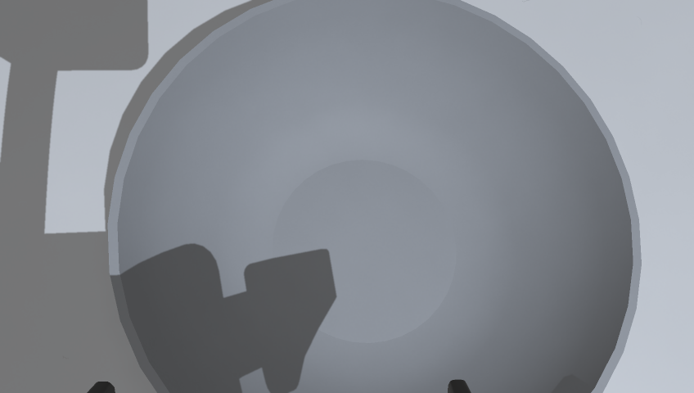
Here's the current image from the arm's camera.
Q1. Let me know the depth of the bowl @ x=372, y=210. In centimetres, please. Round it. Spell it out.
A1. twenty-eight centimetres

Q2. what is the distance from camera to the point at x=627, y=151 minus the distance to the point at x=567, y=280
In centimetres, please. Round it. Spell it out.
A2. five centimetres

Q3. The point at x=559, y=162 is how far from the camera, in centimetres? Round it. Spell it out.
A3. twenty-six centimetres

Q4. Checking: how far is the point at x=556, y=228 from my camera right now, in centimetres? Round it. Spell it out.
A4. twenty-six centimetres

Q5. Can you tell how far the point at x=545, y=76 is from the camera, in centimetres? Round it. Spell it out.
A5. twenty-five centimetres

